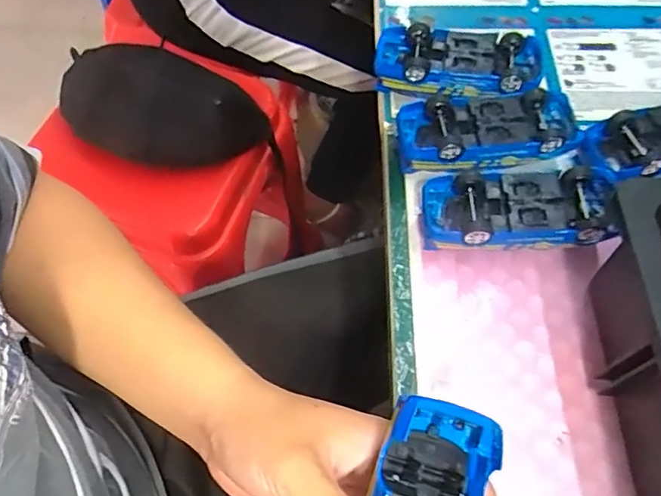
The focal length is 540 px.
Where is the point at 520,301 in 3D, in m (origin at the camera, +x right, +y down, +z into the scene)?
(0.134, 0.038, 0.393)

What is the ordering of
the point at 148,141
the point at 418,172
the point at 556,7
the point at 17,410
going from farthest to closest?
the point at 148,141, the point at 556,7, the point at 418,172, the point at 17,410

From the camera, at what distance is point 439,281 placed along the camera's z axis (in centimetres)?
39.5

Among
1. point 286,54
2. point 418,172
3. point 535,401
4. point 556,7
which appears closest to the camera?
point 535,401

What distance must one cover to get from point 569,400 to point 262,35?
69.7 cm

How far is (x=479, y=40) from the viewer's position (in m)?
0.464

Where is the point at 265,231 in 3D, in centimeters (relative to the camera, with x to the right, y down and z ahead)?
(-15.2, -3.7, 125.5)

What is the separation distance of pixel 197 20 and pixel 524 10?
0.509 m

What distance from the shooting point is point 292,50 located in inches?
33.73

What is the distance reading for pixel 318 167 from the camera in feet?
3.575

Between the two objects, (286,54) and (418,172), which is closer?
(418,172)

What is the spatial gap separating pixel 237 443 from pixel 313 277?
0.272 metres

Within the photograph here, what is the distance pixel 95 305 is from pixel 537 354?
289mm

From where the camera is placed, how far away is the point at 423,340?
372 millimetres

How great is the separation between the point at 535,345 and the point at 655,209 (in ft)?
0.368

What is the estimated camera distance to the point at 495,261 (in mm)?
406

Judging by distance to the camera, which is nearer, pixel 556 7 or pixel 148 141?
pixel 556 7

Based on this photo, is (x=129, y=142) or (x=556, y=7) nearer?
(x=556, y=7)

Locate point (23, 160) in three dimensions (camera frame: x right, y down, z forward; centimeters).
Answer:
(-20.4, -5.8, 34.7)

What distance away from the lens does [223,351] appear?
0.309 m

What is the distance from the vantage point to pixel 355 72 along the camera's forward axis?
0.867 meters

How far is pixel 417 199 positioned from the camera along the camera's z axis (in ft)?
1.457

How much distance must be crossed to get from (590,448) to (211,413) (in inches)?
9.29
